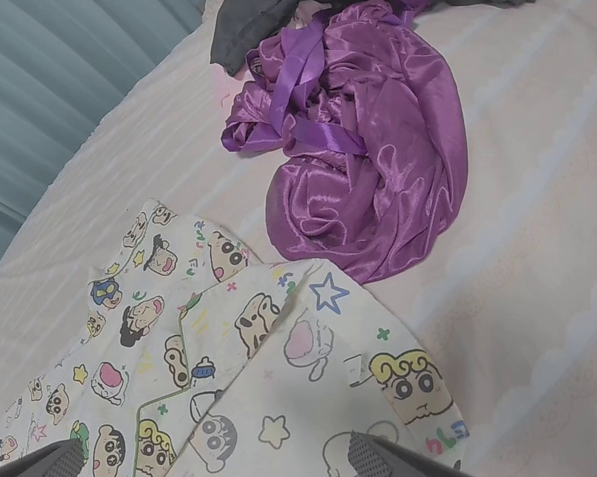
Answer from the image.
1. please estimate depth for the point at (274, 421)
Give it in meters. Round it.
Approximately 0.16 m.
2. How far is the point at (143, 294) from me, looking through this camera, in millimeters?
Approximately 259 mm.
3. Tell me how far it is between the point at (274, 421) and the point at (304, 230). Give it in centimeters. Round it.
Approximately 13 cm.
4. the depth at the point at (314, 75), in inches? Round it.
Approximately 10 in.
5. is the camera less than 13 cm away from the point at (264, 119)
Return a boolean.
False
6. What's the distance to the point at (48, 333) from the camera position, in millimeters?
Approximately 325 mm.
